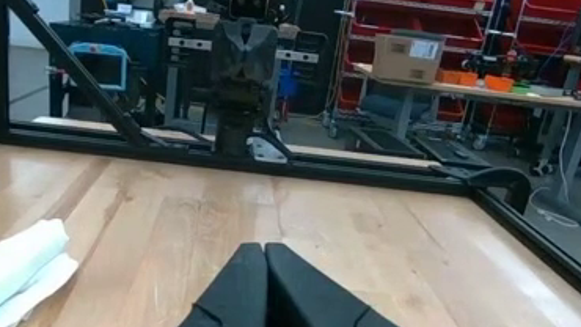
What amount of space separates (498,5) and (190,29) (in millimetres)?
2481

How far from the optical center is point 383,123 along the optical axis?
3.30 metres

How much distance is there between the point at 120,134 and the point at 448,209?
0.47 metres

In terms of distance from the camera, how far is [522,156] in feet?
12.46

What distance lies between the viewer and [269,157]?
74.2 centimetres

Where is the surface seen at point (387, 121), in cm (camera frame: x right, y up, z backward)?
(58.1, 25.6, -329.1)

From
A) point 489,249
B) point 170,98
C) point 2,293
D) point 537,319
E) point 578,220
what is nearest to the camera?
point 2,293

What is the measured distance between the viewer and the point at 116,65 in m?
2.44

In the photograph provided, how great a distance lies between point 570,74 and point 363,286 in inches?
137.26

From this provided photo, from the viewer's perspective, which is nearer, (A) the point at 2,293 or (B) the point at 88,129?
(A) the point at 2,293

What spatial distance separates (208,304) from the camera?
74mm

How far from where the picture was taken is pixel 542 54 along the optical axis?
12.365ft

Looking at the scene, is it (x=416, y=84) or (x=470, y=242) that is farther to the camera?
(x=416, y=84)

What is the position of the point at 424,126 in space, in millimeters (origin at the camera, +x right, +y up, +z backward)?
(879, 245, -3588)

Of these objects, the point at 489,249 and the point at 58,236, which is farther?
the point at 489,249

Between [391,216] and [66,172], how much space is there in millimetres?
409

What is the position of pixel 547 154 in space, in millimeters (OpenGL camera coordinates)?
(1664, 54, -3621)

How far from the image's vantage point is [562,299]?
512 millimetres

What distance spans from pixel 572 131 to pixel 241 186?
3265mm

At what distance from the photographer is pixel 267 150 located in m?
0.77

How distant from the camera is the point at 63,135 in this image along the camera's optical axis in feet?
2.32

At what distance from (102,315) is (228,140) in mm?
399

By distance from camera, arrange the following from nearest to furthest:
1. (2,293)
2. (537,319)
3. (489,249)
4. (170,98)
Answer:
(2,293)
(537,319)
(489,249)
(170,98)
